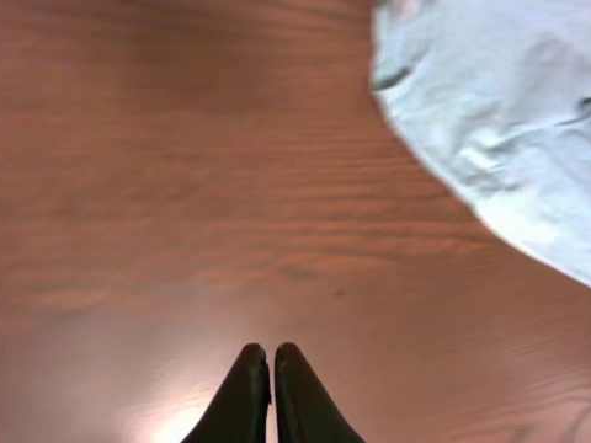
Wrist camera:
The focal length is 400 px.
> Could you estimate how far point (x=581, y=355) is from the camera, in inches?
16.6 in
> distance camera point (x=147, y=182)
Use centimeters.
28.2 cm
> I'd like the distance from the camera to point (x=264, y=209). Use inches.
12.2 in
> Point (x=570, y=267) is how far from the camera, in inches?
16.4 in
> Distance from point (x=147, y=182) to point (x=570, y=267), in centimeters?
41.3 cm
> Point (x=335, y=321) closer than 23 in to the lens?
yes
